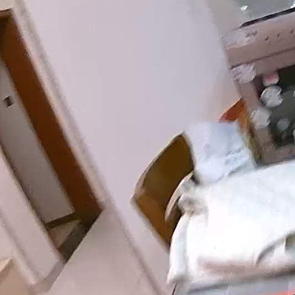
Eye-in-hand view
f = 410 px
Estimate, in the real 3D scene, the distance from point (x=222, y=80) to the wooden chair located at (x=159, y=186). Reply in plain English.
Estimated: 0.45 m.
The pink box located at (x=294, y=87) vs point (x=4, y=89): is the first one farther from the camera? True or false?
false
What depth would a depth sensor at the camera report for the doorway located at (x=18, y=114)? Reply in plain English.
I'd estimate 3.93 m.
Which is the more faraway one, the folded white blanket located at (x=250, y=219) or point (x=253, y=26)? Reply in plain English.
I'd go with point (x=253, y=26).
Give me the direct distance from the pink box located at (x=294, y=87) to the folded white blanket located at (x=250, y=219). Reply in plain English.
Roughly 0.44 m.
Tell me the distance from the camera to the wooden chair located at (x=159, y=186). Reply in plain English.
About 0.94 m.
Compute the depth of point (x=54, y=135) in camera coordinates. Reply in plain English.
3.88 m, roughly.
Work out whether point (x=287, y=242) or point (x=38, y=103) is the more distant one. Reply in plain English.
It would be point (x=38, y=103).
